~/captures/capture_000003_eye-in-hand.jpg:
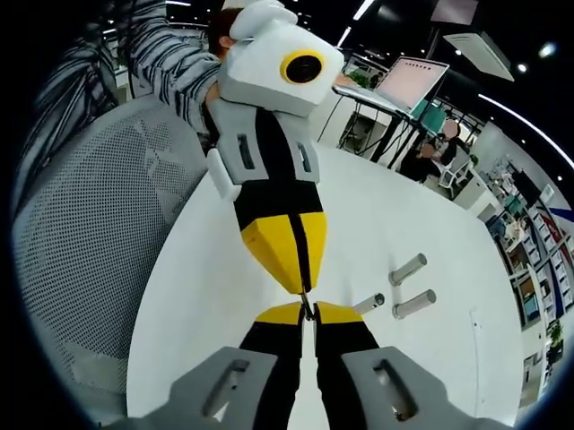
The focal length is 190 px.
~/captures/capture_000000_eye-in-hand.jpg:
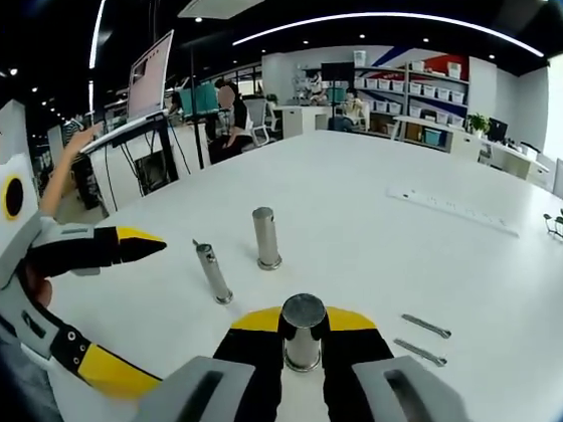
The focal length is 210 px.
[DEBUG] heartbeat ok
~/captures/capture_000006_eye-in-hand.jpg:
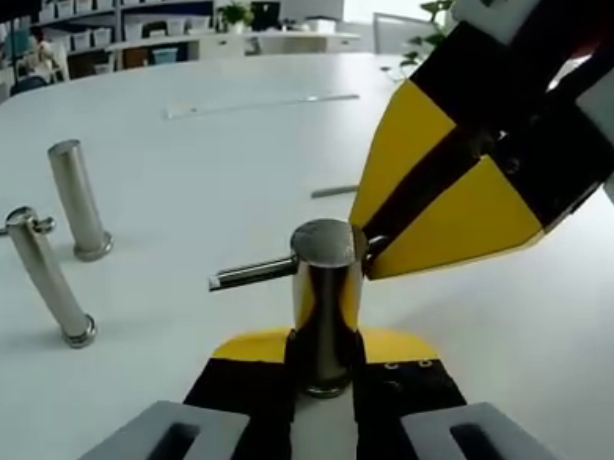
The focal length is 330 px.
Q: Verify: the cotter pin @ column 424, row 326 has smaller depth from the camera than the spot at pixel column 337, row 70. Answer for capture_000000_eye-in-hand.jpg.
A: yes
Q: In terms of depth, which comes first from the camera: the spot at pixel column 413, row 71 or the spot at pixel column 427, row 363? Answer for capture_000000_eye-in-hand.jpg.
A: the spot at pixel column 427, row 363
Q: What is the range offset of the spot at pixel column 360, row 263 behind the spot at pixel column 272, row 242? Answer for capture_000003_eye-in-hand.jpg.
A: 16.8 cm
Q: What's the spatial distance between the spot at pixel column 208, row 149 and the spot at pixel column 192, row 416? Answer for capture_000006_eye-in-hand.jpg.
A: 27.0 cm
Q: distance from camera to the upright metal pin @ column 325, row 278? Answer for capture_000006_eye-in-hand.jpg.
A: 8.2 cm
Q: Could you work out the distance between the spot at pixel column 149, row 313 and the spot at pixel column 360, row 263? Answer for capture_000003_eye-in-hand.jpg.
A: 28.3 cm
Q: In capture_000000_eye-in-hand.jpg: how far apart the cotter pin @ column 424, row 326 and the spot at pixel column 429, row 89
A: 534.2 cm
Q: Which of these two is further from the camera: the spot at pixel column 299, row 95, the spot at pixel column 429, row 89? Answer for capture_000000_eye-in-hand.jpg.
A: the spot at pixel column 299, row 95
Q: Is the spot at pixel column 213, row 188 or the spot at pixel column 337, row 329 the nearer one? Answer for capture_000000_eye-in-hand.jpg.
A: the spot at pixel column 337, row 329
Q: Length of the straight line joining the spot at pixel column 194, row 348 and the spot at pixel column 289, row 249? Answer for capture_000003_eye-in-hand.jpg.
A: 15.1 cm
